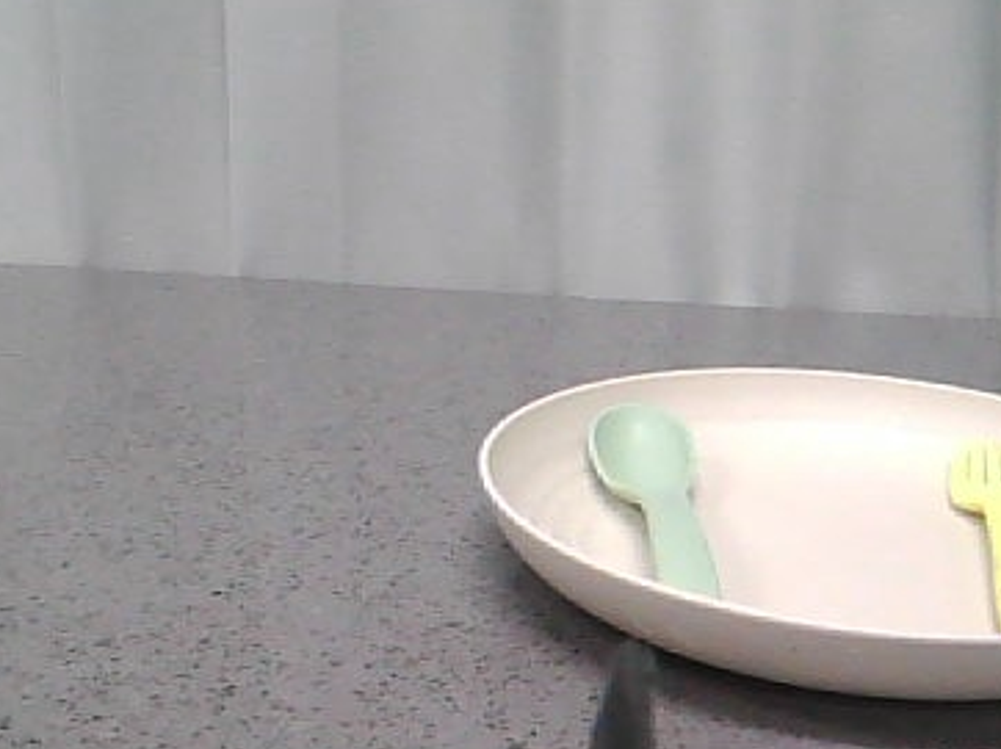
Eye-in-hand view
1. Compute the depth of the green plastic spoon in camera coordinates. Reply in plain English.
The distance between the camera and the green plastic spoon comes out to 44.4 cm.
